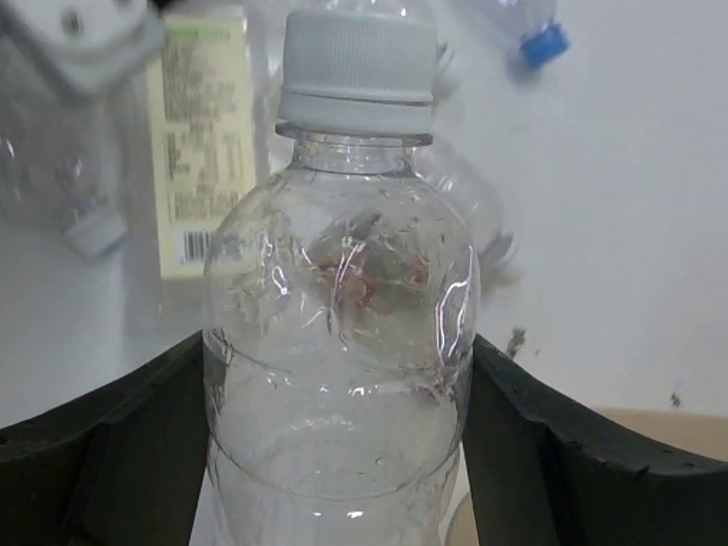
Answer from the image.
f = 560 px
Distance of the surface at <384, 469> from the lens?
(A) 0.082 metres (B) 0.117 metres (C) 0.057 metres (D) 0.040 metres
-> B
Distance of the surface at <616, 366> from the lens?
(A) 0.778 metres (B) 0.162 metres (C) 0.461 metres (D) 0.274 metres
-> C
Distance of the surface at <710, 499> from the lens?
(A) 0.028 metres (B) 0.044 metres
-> B
